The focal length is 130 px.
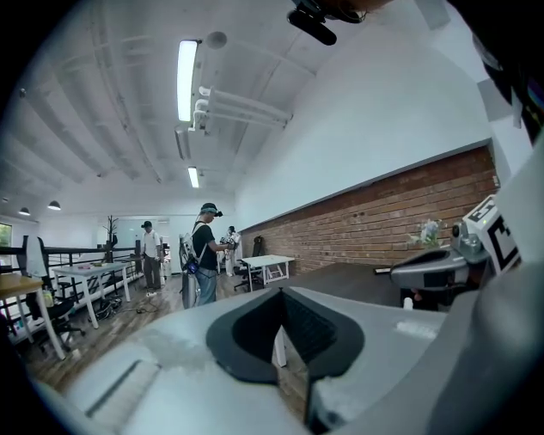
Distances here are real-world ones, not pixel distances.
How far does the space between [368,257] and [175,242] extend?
4.58 meters

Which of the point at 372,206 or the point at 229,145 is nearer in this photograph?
the point at 372,206

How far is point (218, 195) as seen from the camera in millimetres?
4204

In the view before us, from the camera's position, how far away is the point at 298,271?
5.538ft

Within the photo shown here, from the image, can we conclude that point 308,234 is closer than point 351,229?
No

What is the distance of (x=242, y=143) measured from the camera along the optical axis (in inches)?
95.15

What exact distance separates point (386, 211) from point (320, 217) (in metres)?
0.67

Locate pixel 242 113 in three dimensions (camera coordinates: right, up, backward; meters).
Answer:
(-0.420, 1.476, -1.544)

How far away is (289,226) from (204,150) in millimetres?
2031

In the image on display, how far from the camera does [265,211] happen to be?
233.2 cm

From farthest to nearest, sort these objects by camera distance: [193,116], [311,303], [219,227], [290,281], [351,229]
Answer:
[219,227] > [193,116] > [351,229] > [290,281] > [311,303]

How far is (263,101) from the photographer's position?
5.279ft

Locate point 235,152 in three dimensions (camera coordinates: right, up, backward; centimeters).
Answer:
(-83.6, 146.7, -270.2)

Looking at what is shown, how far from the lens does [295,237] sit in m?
1.77

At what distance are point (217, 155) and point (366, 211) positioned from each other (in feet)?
10.00

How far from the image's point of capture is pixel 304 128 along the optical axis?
1.36 meters

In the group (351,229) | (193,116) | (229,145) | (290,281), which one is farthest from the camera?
(229,145)

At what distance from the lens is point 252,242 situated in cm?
334.3

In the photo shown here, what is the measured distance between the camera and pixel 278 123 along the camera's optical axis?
5.510ft

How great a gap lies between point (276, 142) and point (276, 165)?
414 mm

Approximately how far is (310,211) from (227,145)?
7.333 ft

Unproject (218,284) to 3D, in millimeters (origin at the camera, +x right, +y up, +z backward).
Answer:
(-1237, -1535, -2676)

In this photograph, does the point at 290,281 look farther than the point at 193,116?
No
